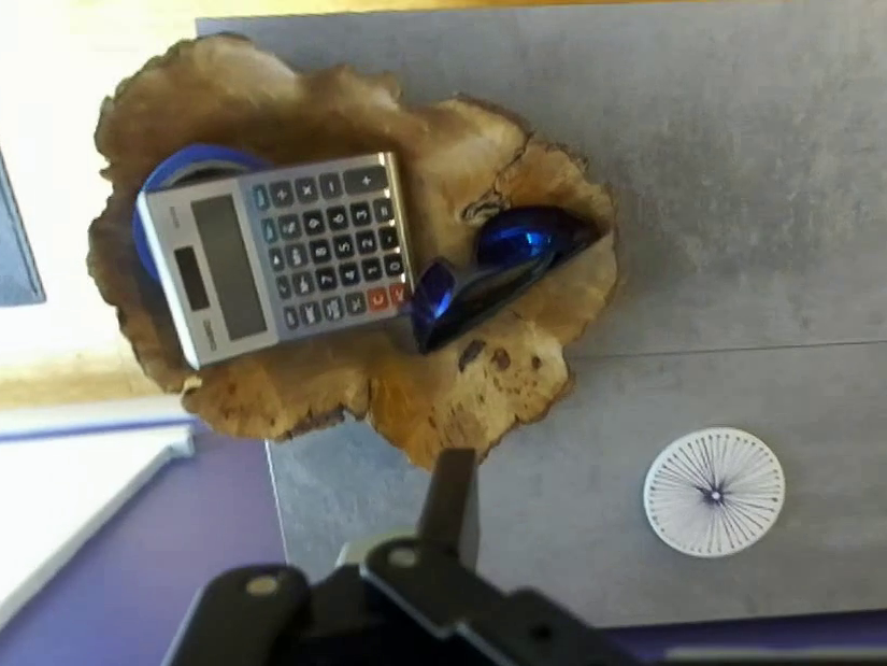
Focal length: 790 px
How far do you reckon the calculator at (272, 259) is from the wooden plate at (444, 151) in inches? Round it.
5 in
Width of the wooden plate at (444, 151) please. [inches] Round it.
12 in
Can you tell how far the wooden plate at (444, 151) is from the camera in inches? Round it.
19 in
